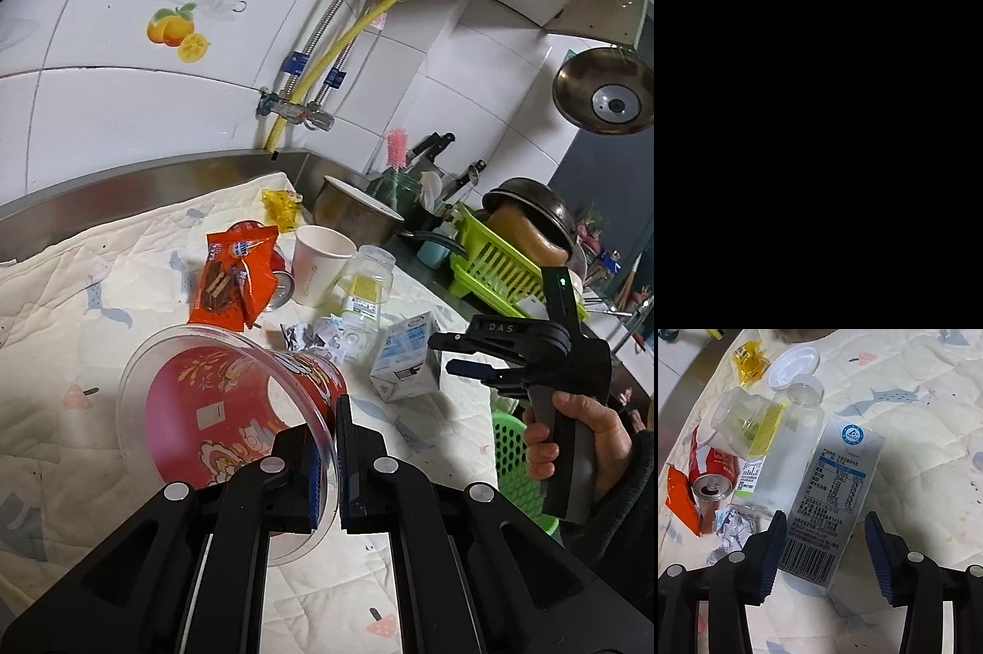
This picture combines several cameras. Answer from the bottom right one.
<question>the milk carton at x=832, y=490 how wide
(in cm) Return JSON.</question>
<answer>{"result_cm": 3.9}</answer>
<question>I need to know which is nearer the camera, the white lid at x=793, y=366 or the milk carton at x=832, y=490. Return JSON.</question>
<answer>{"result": "milk carton"}</answer>
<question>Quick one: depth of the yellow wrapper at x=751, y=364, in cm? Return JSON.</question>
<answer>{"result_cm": 35.2}</answer>
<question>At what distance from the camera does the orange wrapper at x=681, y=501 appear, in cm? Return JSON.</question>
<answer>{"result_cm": 21.8}</answer>
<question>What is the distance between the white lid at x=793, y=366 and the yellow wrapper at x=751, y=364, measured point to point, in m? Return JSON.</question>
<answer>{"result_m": 0.088}</answer>
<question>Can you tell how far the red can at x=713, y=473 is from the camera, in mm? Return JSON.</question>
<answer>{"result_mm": 237}</answer>
